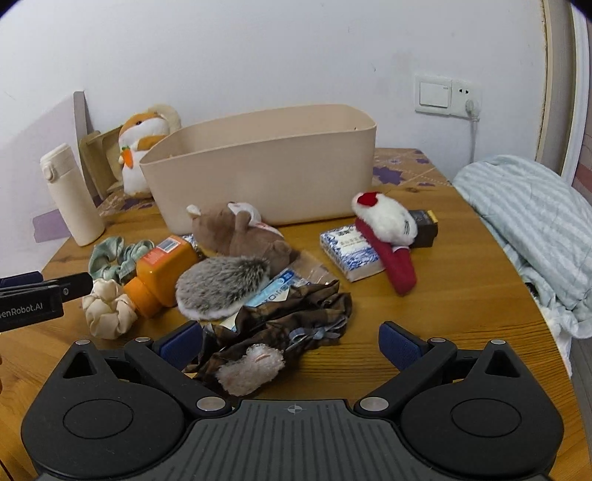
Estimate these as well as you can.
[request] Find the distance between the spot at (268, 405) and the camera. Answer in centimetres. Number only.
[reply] 5.8
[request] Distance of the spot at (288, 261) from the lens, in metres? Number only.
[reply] 0.256
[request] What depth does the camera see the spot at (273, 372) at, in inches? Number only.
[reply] 6.5
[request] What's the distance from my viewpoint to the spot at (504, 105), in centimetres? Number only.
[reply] 43.9
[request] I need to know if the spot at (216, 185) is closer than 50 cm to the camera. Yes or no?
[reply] Yes
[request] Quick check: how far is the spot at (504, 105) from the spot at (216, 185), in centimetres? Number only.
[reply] 67.3
